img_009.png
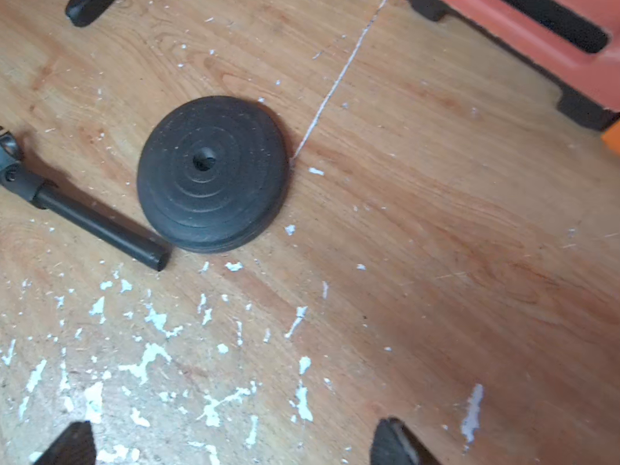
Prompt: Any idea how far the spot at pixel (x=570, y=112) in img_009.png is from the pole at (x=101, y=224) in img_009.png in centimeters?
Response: 31.3 cm

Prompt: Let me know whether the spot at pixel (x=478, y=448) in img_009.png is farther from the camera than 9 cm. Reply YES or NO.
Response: YES

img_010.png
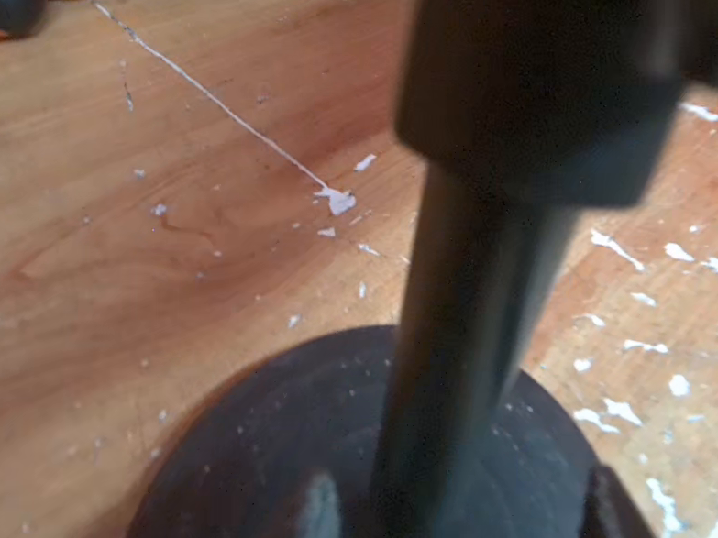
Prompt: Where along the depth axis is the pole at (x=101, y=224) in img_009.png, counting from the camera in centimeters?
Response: 25.5 cm

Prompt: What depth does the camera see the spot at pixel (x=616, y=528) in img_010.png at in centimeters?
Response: 8.2 cm

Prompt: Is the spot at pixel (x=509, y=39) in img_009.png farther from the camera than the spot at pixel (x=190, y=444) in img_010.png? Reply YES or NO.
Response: YES

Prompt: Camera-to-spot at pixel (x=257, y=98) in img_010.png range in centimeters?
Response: 25.1 cm

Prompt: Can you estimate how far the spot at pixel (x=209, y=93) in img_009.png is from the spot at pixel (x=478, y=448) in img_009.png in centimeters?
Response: 28.0 cm

